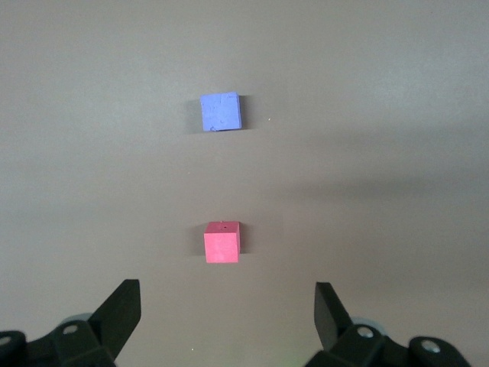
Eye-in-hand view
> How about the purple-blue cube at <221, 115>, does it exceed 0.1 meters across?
Nope.
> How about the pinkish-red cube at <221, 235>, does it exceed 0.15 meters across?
Nope.
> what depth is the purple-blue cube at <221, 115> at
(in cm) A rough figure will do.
~49 centimeters.
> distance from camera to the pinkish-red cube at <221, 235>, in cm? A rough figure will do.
~54 centimeters.
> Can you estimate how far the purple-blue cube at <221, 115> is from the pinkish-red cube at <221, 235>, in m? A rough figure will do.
~0.21 meters.
